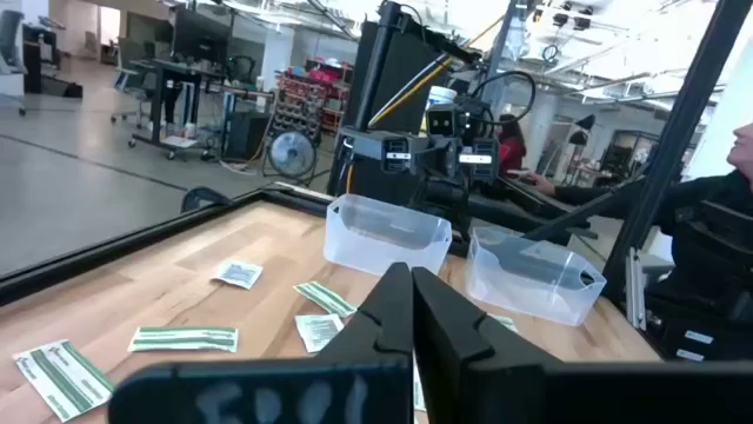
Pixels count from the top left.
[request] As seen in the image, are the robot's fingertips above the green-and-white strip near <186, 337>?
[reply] yes
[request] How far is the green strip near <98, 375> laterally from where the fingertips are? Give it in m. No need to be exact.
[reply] left 0.21 metres
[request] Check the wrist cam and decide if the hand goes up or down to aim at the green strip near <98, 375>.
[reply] down
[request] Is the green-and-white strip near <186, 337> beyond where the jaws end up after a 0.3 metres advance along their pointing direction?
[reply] no
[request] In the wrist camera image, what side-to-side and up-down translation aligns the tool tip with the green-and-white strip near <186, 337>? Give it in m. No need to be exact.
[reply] left 0.17 metres; down 0.15 metres
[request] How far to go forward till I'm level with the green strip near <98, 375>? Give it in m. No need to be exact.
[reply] 0.11 metres
